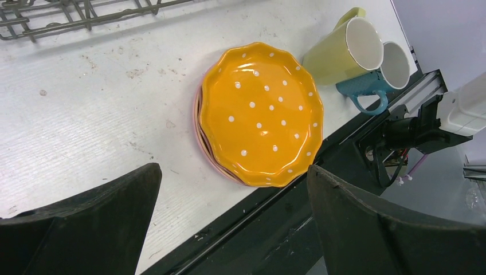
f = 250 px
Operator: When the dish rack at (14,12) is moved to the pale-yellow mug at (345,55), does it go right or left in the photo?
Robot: right
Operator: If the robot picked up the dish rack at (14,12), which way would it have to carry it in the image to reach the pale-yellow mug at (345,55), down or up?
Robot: down
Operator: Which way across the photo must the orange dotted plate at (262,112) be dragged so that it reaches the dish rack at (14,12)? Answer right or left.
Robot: left
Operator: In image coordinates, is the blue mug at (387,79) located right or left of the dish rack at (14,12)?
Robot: right
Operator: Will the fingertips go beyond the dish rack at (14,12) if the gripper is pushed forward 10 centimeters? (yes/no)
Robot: no
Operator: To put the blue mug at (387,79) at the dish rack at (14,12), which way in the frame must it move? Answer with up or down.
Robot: up
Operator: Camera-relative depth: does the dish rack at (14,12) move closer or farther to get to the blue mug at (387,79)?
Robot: farther
